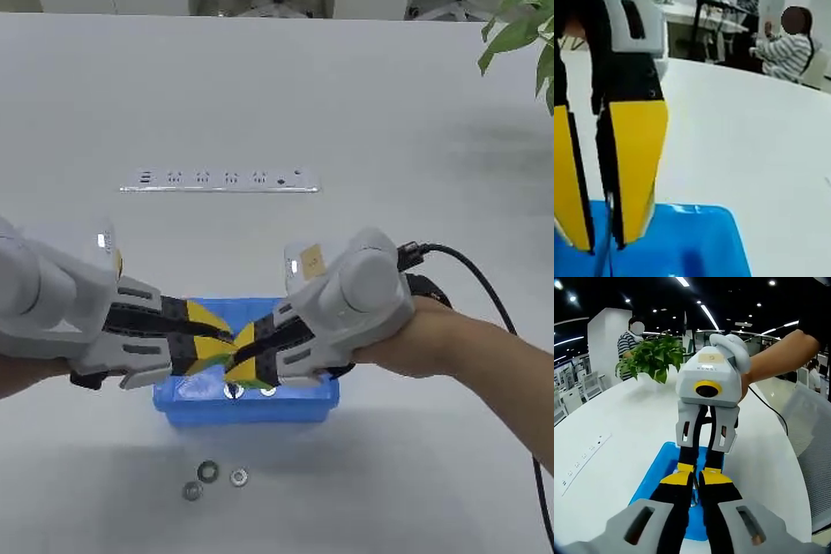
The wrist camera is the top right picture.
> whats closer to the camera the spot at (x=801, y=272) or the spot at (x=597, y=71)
the spot at (x=597, y=71)
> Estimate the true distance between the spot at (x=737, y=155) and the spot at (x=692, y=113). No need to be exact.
4 inches
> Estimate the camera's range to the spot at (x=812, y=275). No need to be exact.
9 inches
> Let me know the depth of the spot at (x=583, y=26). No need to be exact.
5 inches
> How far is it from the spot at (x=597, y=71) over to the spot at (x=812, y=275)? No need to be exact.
10 inches
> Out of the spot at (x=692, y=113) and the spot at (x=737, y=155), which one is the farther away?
the spot at (x=692, y=113)
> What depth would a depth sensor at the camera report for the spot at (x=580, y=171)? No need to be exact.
3 inches
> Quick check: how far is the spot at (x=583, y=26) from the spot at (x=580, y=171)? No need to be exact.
3 inches
